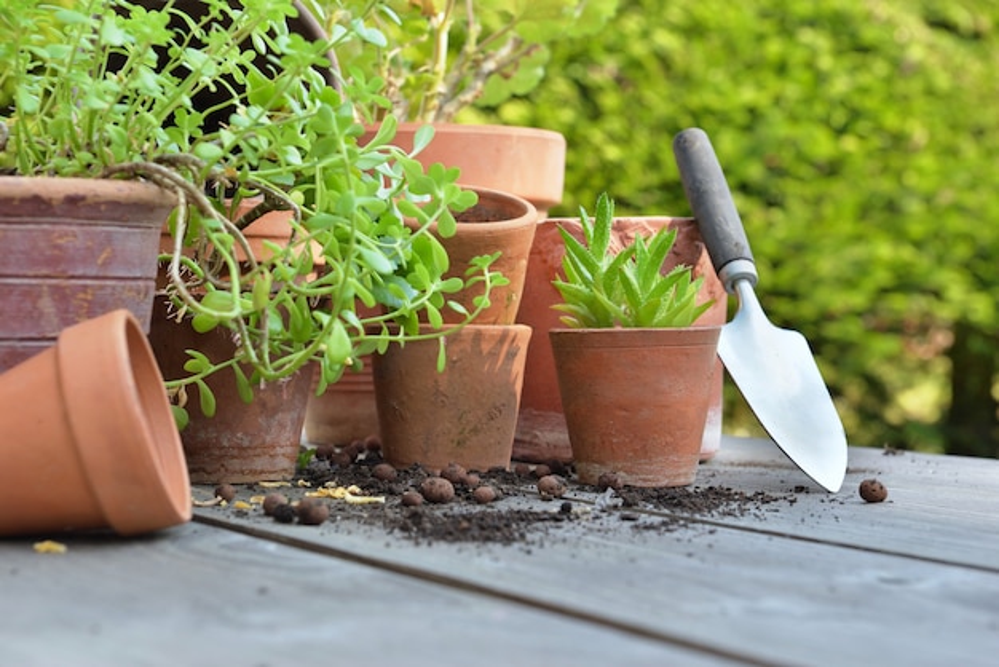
Operator: If I'm looking through this camera, how far away is the garden trowel? Roughly is fine.
Robot: That's 1.4 m.
Operator: If I'm looking through this camera, how far away is the terracotta pot with plant at pixel (632,358)? Roughly is fine.
Robot: That's 1.3 m.
Operator: hmm, the terracotta pot with plant at pixel (632,358) or the garden trowel, which one is actually larger
Robot: The garden trowel, by longest dimension.
Operator: Tell me how wide the terracotta pot with plant at pixel (632,358) is. Roughly is fine.
Robot: Just about 0.1 m.
